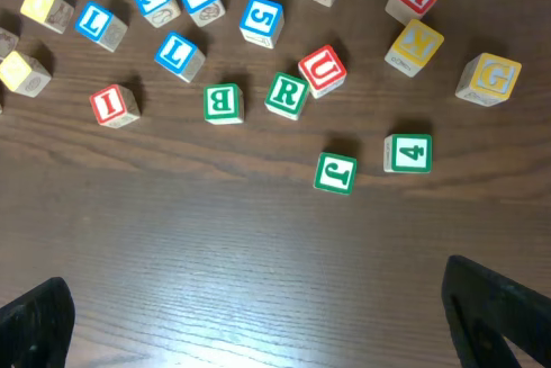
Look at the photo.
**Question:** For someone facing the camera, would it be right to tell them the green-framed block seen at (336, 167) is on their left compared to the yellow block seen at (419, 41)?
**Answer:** No.

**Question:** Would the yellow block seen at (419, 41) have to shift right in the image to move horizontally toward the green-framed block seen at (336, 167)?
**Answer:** No.

